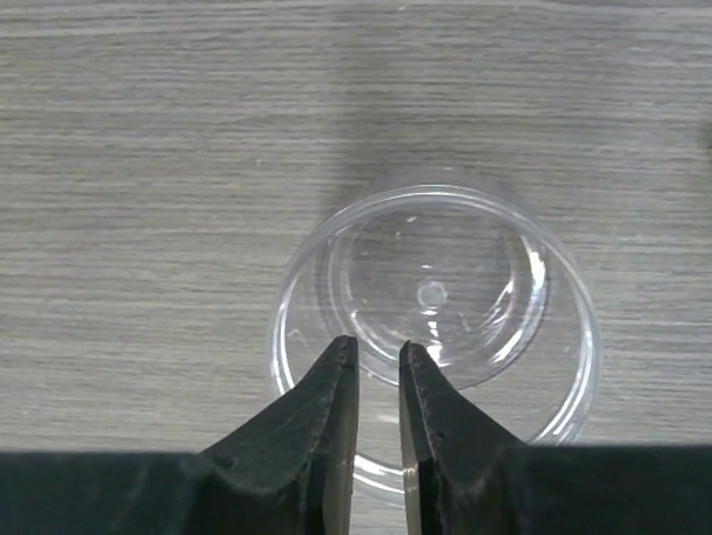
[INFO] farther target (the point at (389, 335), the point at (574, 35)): point at (389, 335)
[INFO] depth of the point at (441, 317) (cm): 20
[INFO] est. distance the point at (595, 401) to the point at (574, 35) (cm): 12
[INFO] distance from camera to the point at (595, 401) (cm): 20
